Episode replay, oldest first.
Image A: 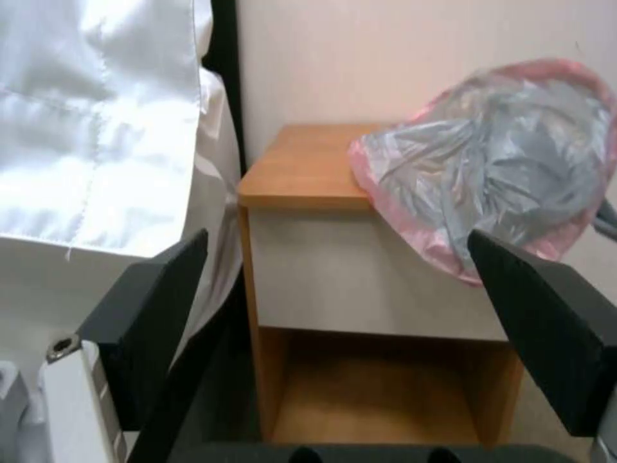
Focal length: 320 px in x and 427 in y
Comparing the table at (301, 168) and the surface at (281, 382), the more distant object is the surface at (281, 382).
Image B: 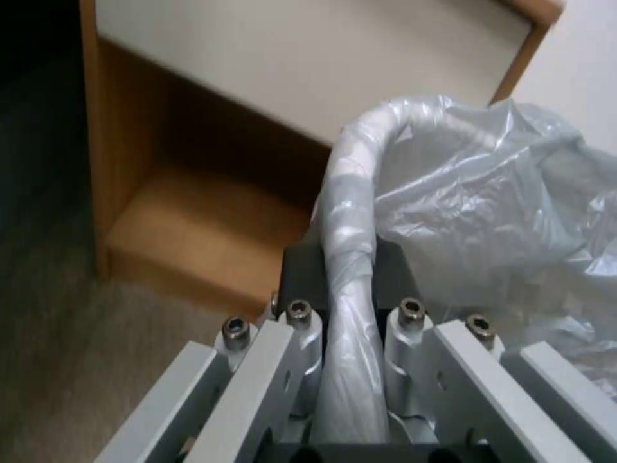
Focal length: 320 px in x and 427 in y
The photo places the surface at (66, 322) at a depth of 41 cm.
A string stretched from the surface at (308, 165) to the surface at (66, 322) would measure 47 cm.
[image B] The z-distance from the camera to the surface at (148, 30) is 28 cm.
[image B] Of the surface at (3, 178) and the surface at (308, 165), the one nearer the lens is the surface at (3, 178).
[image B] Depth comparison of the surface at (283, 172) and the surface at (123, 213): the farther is the surface at (283, 172).
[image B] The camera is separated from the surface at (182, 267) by 45 cm.
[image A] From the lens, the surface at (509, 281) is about 10 cm away.
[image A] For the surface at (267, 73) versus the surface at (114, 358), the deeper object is the surface at (267, 73).
